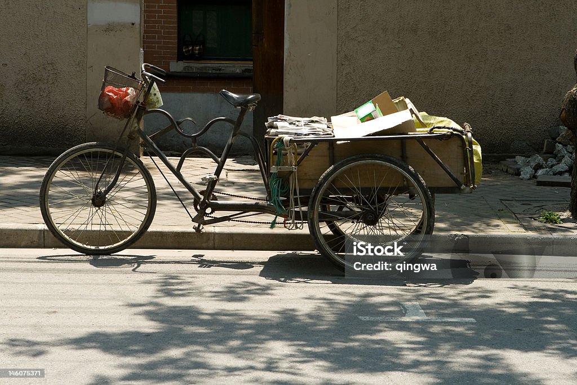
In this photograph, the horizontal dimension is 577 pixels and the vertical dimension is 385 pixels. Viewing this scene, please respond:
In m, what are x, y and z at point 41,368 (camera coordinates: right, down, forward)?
(-1.21, 0.86, 7.73)

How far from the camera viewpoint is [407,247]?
1200 centimetres

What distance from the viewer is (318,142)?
1180 cm

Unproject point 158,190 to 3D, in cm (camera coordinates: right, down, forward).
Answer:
(-145, -2, 1753)

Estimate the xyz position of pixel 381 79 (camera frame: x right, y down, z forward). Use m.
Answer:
(1.31, -1.60, 22.19)

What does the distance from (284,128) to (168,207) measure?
3.95m

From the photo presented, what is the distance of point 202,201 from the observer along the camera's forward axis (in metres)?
12.5

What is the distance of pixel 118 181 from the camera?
13.0m

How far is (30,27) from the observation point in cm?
2192

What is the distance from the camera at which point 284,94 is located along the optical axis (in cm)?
2196

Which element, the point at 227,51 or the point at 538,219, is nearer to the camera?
the point at 538,219

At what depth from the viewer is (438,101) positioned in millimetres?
22317

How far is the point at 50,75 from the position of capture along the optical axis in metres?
22.0

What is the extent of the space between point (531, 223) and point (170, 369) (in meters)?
7.46

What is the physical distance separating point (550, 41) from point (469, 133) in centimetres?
1073

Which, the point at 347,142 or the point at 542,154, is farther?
the point at 542,154

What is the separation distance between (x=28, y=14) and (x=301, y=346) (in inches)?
560

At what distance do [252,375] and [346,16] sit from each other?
14659mm

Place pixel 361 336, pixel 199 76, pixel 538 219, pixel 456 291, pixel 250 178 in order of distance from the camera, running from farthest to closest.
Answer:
pixel 199 76, pixel 250 178, pixel 538 219, pixel 456 291, pixel 361 336

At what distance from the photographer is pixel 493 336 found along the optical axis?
356 inches

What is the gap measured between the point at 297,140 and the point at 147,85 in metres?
1.49

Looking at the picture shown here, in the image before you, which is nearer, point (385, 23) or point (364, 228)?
point (364, 228)

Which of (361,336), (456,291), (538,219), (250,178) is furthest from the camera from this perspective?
(250,178)
